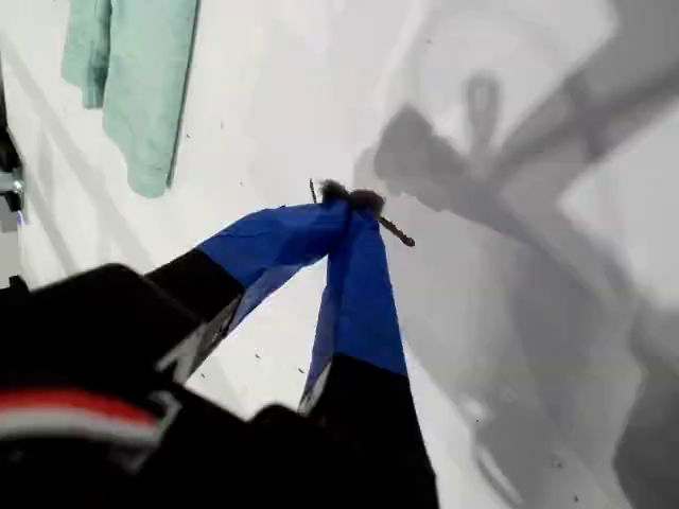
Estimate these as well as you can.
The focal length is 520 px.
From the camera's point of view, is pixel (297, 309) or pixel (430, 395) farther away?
Pixel (297, 309).
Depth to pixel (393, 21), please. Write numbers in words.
Seventeen centimetres.
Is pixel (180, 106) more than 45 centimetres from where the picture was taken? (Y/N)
N.
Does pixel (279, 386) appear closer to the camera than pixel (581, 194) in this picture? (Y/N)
N.
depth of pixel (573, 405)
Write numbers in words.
Fifteen centimetres.
